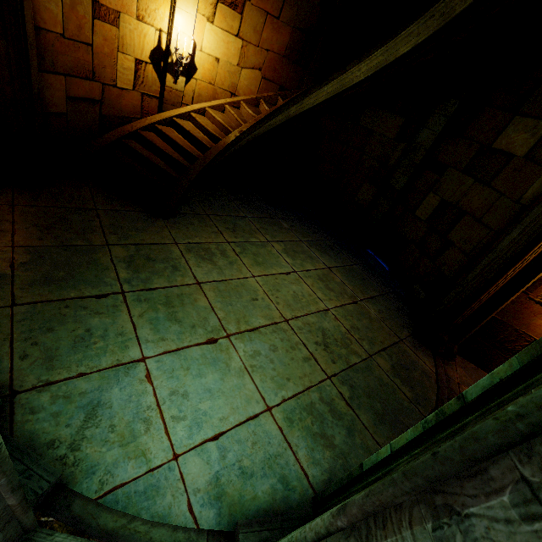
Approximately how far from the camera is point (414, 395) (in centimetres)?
431

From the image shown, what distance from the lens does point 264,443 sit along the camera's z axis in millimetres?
2920

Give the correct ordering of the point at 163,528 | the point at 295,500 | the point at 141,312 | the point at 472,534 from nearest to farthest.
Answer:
the point at 472,534 → the point at 163,528 → the point at 295,500 → the point at 141,312

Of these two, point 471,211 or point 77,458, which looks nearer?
point 77,458

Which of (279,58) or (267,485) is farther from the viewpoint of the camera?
(279,58)

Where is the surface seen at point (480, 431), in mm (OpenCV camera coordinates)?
(549, 420, 709)

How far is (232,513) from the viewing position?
7.78 ft

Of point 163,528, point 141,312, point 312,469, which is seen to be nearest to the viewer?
point 163,528

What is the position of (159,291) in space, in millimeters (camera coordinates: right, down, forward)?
(-1658, 309, 4035)

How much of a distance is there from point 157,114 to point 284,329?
20.6 ft

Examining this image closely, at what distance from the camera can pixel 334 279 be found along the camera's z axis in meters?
6.25

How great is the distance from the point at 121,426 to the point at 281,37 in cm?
888

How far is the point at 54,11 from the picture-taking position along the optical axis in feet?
14.6

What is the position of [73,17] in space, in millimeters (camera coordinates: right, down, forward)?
(-3443, -4416, 4719)

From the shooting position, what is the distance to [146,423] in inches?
105

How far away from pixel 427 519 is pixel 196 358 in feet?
9.77

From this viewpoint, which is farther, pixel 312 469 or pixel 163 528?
pixel 312 469

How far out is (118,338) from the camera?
3.23 meters

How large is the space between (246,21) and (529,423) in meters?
8.93

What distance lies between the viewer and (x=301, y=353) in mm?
4113

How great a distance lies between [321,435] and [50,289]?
3797 mm

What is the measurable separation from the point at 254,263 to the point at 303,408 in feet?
9.65

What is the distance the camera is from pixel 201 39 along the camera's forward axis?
21.3 feet
